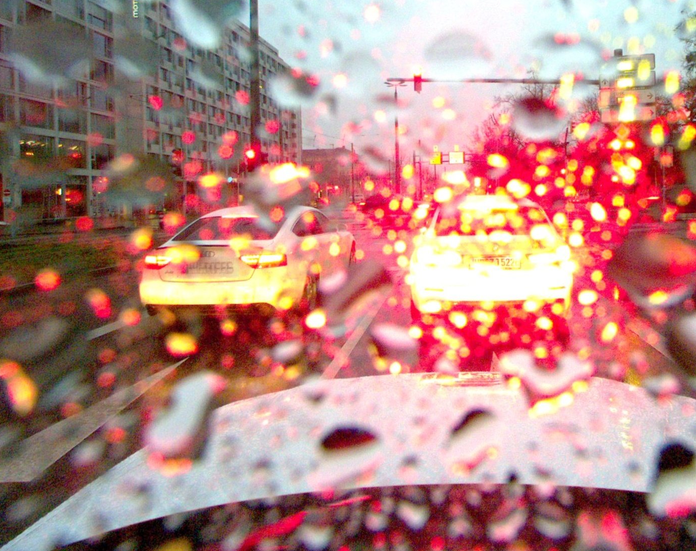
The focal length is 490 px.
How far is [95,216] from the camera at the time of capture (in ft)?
201

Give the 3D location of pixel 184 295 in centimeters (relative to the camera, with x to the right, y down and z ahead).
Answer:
(-164, 15, 576)

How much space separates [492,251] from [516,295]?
1.66 feet

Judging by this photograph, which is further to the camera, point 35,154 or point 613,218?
point 35,154

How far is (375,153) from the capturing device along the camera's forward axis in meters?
48.2

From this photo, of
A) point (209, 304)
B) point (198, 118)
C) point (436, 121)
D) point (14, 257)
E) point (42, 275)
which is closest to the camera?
point (209, 304)

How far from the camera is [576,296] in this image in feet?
15.1

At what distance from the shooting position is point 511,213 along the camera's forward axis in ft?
15.6

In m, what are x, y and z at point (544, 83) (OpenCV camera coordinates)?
(6.60, -6.31, 14.78)

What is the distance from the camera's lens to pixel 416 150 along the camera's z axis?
6703cm

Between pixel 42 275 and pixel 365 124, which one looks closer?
pixel 42 275

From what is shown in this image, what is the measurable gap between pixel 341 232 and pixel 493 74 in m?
4.38

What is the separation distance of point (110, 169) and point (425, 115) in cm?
3978

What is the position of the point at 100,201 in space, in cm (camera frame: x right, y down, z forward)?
(-2495, -815, 5694)

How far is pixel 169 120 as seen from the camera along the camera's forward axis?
228 feet

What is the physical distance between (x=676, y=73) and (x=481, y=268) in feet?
44.0

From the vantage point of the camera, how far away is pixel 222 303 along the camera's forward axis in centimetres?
572

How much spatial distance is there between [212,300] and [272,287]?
0.60 meters

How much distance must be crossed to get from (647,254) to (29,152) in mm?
24629

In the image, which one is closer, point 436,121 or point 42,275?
point 42,275

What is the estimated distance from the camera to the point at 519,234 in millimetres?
4783

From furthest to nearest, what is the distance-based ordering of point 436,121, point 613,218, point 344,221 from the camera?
point 436,121 → point 344,221 → point 613,218

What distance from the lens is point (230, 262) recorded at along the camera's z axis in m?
5.73
